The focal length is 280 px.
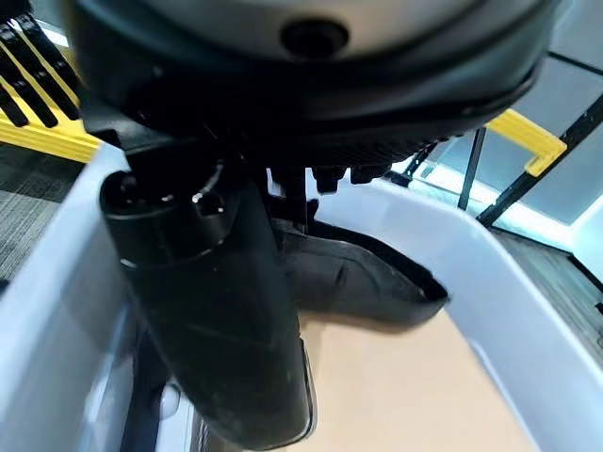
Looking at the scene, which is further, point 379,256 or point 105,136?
point 379,256

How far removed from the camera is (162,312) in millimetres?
67

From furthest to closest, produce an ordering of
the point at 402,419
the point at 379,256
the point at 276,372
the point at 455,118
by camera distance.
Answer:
the point at 379,256 > the point at 402,419 > the point at 276,372 > the point at 455,118

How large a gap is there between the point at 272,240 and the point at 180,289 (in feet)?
0.081

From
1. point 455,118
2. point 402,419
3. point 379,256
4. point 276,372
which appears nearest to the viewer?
point 455,118

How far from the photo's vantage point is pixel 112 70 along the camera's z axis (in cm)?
4.9

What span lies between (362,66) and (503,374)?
344mm

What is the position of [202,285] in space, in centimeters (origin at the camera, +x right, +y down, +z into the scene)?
(-2.3, 1.1, 6.5)

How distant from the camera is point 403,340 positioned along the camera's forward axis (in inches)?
10.86

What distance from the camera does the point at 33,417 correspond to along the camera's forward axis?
124mm

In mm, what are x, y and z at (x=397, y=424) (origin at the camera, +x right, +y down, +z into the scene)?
(73, 142, 215)

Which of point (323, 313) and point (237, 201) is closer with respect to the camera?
point (237, 201)

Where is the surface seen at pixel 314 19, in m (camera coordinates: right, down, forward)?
(0.002, -0.033, 0.043)

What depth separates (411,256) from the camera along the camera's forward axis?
0.396 meters

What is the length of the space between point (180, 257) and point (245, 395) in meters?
0.051

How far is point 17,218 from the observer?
57.9cm

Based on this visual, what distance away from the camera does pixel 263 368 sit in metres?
0.082

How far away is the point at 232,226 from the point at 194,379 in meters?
0.048

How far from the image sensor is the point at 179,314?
0.068 m

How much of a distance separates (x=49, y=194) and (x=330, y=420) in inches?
31.32

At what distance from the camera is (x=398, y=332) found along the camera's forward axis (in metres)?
0.279

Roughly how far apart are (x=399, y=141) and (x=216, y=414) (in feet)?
0.309

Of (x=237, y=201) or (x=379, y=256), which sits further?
(x=379, y=256)
